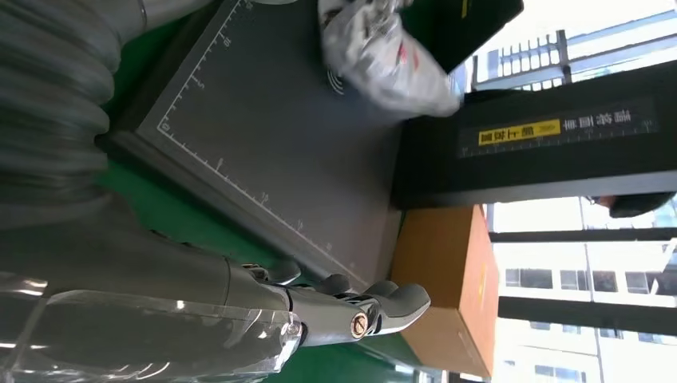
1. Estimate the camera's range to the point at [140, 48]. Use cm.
about 22.6 cm
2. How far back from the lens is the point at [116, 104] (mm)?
about 208 mm
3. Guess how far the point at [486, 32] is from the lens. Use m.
about 0.546 m
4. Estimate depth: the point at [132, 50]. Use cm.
about 22.3 cm
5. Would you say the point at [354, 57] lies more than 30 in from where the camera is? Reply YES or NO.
NO
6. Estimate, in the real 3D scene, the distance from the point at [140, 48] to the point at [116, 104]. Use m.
about 0.046 m
